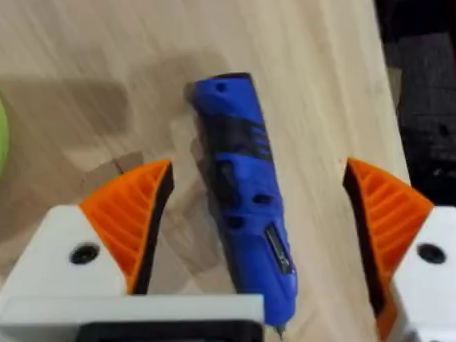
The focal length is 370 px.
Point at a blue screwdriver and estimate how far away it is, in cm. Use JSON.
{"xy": [245, 217], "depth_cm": 25.5}
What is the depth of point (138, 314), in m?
0.09
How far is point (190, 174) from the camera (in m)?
0.26
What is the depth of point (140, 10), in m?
0.22
